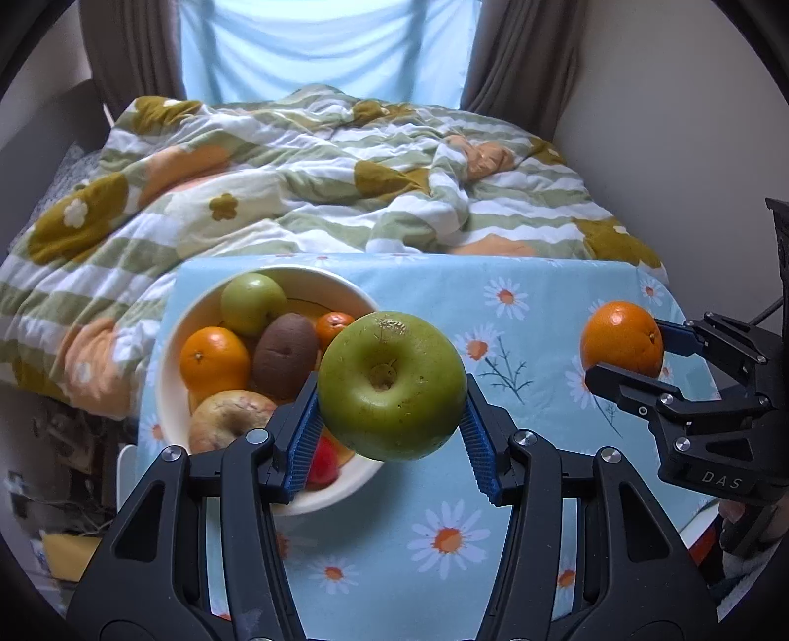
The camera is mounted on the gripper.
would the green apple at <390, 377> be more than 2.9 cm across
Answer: yes
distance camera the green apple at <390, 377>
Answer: 8.8 cm
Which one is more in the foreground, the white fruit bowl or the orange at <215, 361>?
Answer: the orange
